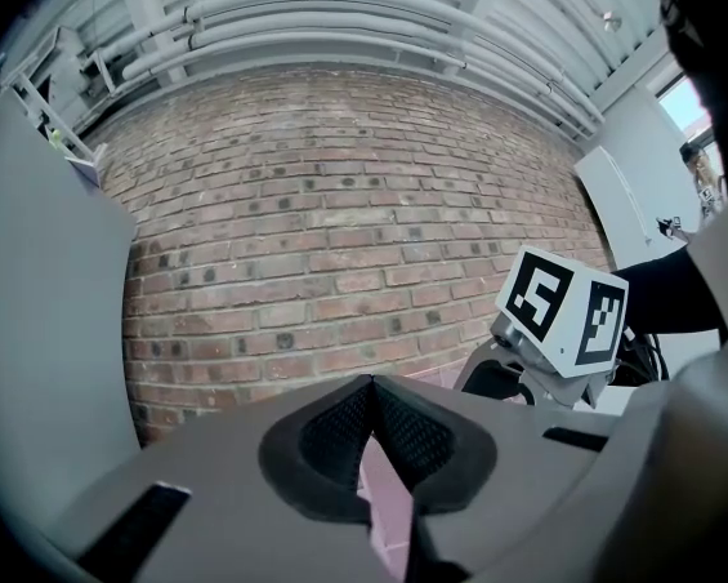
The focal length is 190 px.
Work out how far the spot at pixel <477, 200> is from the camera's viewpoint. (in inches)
23.1 in
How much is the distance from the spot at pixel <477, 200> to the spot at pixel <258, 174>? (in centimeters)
73.4 cm
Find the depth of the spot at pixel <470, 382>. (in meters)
0.187 m
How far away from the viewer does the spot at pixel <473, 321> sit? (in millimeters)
502 mm
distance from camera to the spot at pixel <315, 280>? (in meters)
0.461 m
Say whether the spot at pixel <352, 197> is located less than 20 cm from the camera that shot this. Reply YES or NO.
NO
